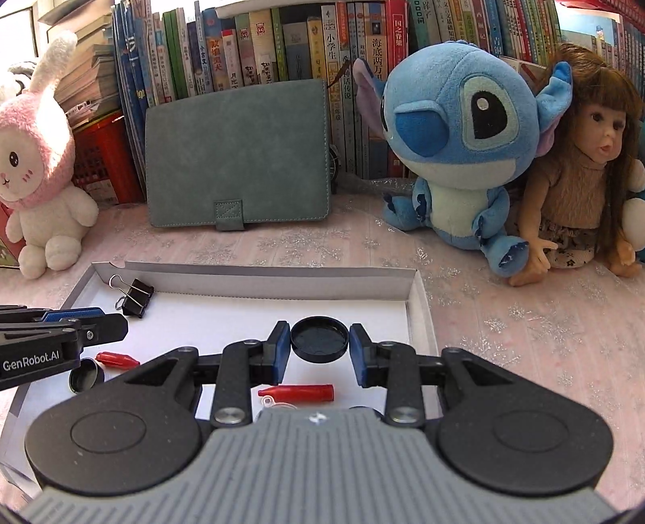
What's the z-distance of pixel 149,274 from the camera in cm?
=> 23.5 cm.
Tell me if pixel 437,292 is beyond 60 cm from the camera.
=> No.
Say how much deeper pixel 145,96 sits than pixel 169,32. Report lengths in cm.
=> 4.4 cm.
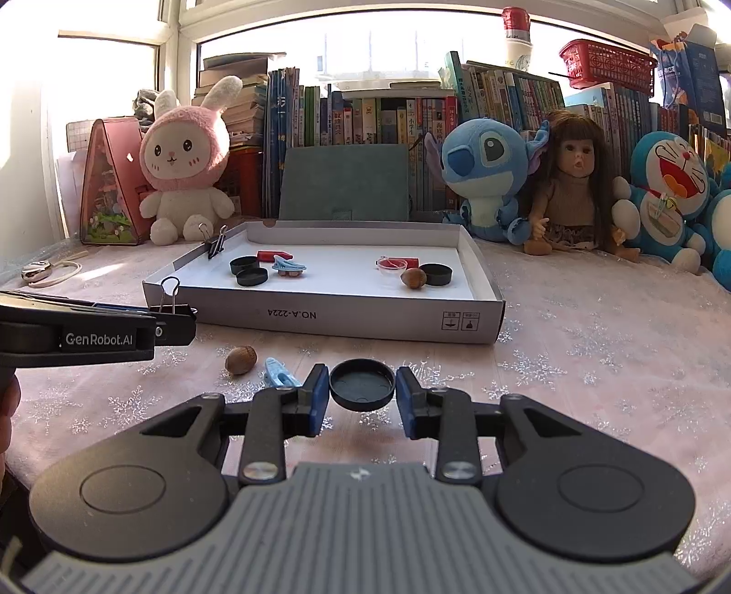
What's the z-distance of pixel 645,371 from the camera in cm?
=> 18.8 cm.
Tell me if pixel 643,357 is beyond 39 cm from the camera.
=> No.
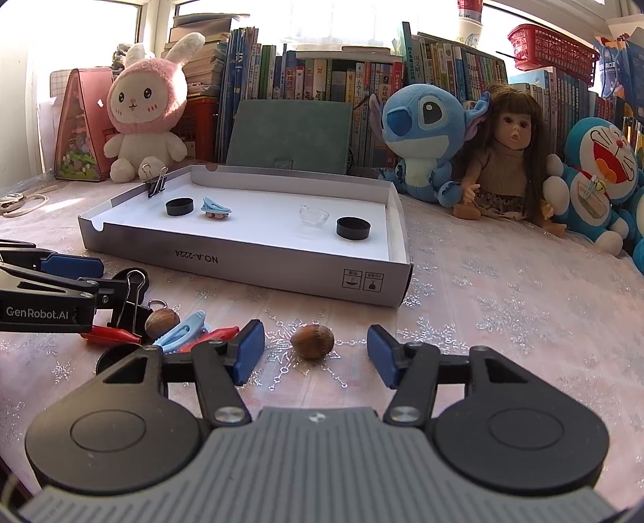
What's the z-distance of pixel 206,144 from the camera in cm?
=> 55.6 cm.
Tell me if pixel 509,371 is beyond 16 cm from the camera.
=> No.
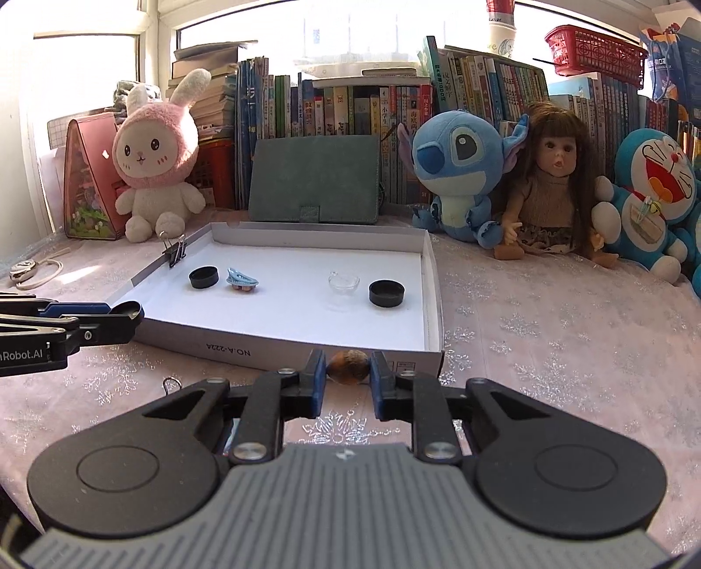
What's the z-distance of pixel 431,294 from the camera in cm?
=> 28.8 cm.
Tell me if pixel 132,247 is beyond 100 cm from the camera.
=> No.
